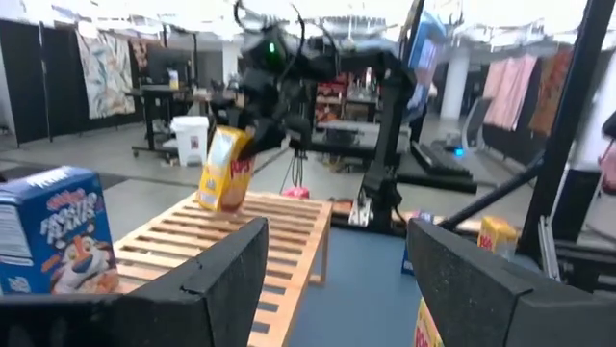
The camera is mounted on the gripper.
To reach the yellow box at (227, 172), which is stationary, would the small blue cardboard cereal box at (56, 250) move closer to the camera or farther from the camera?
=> Farther
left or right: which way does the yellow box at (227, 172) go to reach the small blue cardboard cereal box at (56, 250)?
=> Left
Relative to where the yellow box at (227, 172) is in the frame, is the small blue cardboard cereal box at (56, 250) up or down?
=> Down
